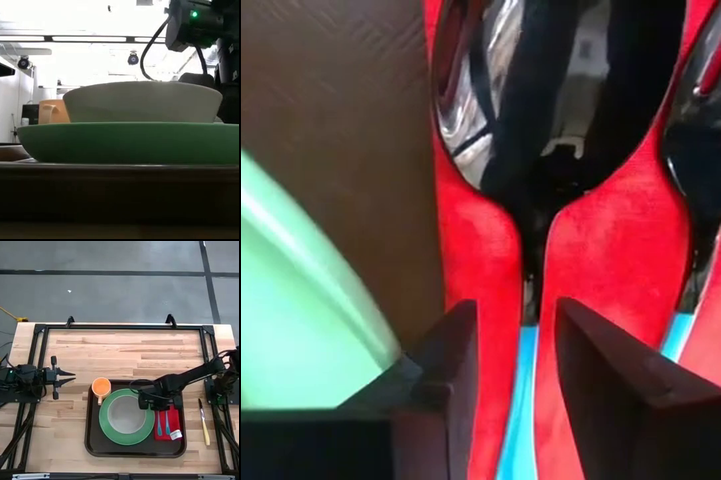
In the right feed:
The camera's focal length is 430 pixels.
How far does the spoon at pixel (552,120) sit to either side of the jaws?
Right by 0.2 inches
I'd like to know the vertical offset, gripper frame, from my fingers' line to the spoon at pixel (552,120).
Up by 1.9 inches
